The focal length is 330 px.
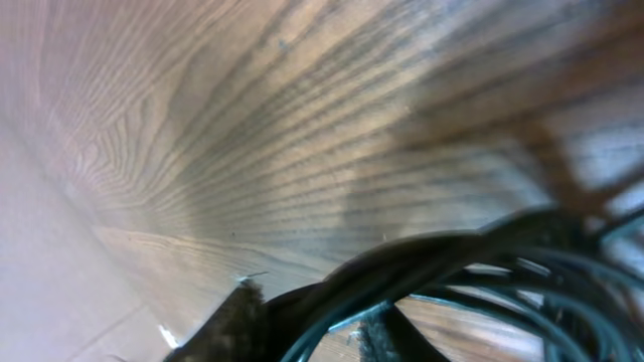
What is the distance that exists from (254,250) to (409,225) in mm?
137

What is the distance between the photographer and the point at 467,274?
0.349 ft

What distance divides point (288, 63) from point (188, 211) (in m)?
0.193

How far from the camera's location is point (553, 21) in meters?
0.072

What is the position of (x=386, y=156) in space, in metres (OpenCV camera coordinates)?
(0.025, -0.008, 0.119)

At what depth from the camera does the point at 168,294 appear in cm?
53.5

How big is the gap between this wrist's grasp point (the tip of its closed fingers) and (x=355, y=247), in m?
0.066

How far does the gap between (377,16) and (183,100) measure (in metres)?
0.133

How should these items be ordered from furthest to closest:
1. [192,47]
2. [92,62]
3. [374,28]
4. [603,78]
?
[92,62] > [192,47] > [374,28] > [603,78]

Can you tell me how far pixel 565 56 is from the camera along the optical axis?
74 millimetres

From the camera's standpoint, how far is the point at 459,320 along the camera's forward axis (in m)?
0.140

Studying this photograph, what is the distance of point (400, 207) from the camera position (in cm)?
12.8

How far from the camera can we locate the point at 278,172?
167 mm

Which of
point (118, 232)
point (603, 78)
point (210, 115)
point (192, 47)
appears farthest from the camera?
point (118, 232)

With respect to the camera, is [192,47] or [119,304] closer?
[192,47]

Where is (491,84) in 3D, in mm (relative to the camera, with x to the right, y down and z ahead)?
(46, -25, 86)

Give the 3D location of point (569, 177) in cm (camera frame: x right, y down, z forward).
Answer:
(6.6, 0.0, 8.6)

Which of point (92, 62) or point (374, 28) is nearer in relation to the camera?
point (374, 28)

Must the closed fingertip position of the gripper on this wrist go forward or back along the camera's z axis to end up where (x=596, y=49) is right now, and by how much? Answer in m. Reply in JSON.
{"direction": "back", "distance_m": 0.025}

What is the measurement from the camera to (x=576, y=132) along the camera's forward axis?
80 mm

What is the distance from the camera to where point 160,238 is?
0.384 metres

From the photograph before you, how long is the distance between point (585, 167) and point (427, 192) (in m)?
0.046

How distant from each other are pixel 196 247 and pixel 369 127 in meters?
0.254

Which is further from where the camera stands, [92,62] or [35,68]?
[35,68]

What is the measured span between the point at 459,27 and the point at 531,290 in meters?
0.080

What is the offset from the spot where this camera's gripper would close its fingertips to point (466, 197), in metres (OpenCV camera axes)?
(0.049, -0.029, 0.013)

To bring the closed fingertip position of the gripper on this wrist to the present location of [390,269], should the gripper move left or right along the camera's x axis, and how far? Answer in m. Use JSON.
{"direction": "right", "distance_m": 0.020}
